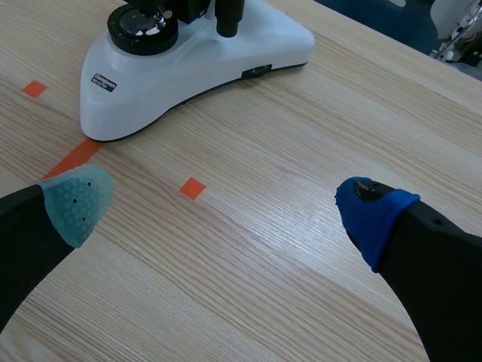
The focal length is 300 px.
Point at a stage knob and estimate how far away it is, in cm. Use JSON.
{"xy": [230, 15], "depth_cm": 26.8}
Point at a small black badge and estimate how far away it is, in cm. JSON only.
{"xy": [106, 82], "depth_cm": 27.2}
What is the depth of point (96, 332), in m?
0.232
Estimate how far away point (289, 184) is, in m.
0.316
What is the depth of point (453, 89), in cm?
42.5
